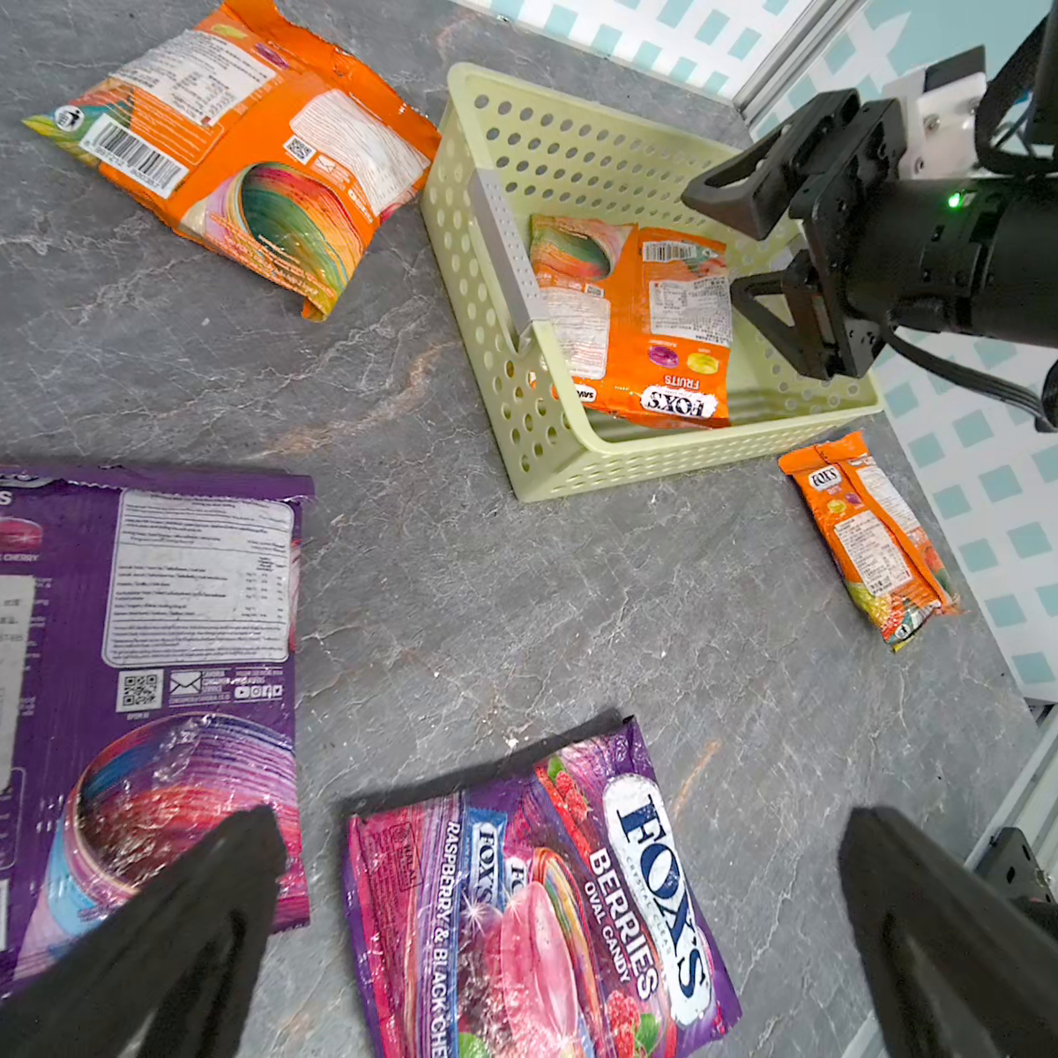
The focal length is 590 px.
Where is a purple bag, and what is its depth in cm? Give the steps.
Location: (528, 927)
Edge pixels: (361, 993), (685, 878)
Size in pixels = √((685 − 361)² + (993 − 878)²) = 344 px
Real size ≈ 14.4 cm
Depth = focal length × real size ÷ size in pixels = 590 × 14.4 ÷ 344 = 24.7 cm
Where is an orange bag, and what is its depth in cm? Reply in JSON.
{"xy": [246, 130], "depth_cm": 28.2}
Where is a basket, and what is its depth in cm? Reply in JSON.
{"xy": [540, 152], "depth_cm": 36.5}
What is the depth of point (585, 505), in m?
0.356
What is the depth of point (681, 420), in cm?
37.6
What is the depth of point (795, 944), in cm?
32.7
